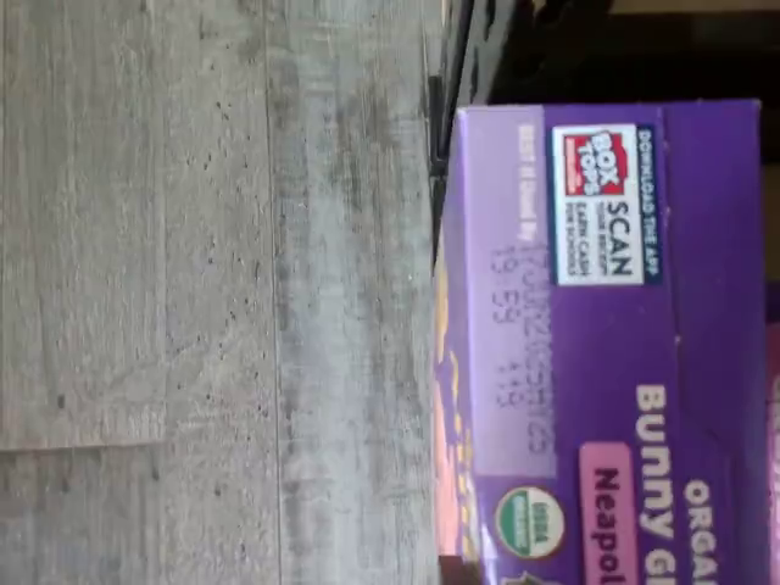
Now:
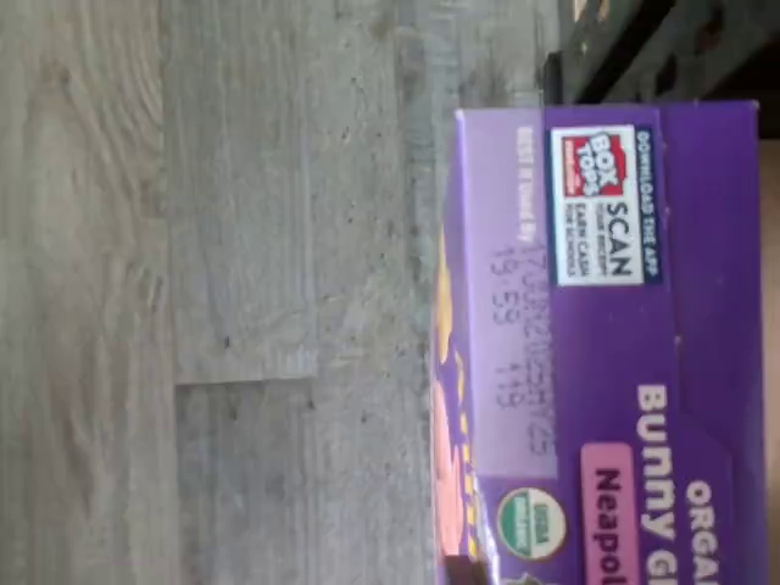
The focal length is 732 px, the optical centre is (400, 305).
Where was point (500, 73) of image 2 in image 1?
[382, 100]
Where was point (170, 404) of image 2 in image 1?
out of view
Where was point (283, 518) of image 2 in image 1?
out of view
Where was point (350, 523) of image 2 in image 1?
out of view
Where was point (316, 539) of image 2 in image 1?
out of view
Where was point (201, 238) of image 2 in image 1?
[38, 280]
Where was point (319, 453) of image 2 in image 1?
[164, 533]
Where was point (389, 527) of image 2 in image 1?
out of view
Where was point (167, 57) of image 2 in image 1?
[11, 81]
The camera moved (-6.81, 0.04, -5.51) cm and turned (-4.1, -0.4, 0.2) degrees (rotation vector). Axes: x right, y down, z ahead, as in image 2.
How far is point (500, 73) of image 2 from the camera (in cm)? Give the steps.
Same point in image 1: (382, 100)
Lens distortion: small
With the camera's turn undone = (382, 100) rotated by (4.1, 0.4, -0.2) degrees = (386, 42)
Shift in x = 386 - 500 = -114 px
Pixels from centre = 386 - 400 = -14 px
Depth = (focal length * move right - pixels from centre * move ahead) / shift = (732 * (-6.81) - (-14) * (-5.51)) / (-114) = (-4984.92 - 77.14) / (-114) = -5062.06 / (-114) = 44.4 cm
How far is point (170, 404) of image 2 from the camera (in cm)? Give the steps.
Same point in image 1: out of view, so can't triangulate
Depth by eye: about 43.8 cm
